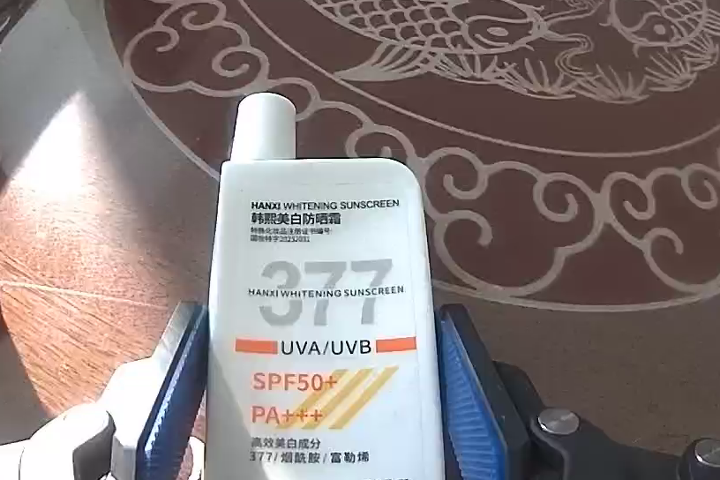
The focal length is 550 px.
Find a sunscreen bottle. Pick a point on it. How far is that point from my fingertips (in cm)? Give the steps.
Where the fingertips would meet: pixel (320, 327), depth ≈ 12.9 cm
Sunscreen bottle: pixel (324, 370), depth ≈ 10.1 cm
Forward = object depth − fingertip depth = 10.1 − 12.9 = -2.8 cm
Right of the fingertips ≈ 0.1 cm
Down from the fingertips ≈ 0.1 cm
Straight-line distance = √(forward² + right² + down²) = √((-2.8)² + 0.1² + 0.1²) = 2.8 cm
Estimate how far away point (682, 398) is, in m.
0.115
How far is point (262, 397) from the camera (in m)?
0.098
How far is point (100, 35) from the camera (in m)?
0.193
